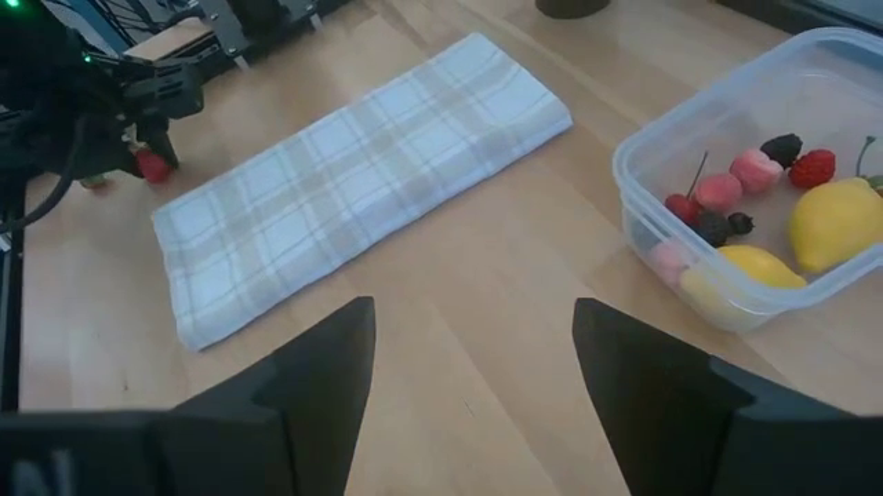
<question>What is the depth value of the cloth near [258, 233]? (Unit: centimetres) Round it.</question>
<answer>38 cm.</answer>
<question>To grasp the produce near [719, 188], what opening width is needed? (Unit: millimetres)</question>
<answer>Roughly 30 mm.</answer>
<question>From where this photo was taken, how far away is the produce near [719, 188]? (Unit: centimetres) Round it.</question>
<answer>I'd say 30 cm.</answer>
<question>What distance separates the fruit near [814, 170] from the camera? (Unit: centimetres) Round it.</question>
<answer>About 29 cm.</answer>
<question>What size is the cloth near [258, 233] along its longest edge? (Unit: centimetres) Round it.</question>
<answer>36 cm end to end.</answer>
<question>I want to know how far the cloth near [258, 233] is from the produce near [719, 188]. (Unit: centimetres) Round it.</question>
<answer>It comes to 36 cm.</answer>
